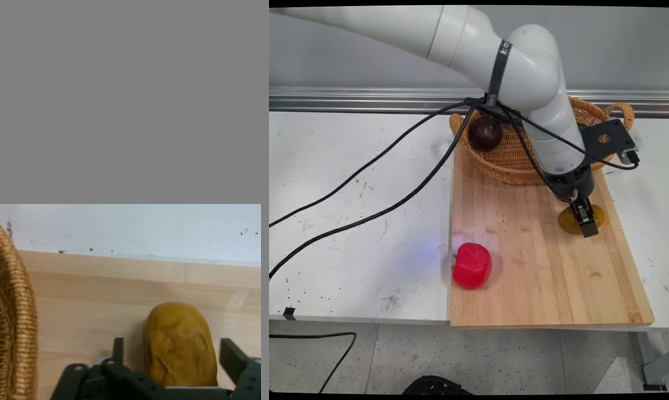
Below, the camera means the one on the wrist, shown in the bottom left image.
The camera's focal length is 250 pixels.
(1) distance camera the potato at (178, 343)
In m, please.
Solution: Around 0.167 m.
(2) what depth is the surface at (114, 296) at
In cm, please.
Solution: It's about 23.6 cm away.
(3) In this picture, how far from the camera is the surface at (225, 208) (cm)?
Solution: It's about 25.4 cm away.
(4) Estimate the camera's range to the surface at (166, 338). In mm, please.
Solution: 170 mm, roughly.
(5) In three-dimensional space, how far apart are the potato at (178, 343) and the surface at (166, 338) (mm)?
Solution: I'd say 9 mm.
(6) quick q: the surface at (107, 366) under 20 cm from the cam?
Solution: yes
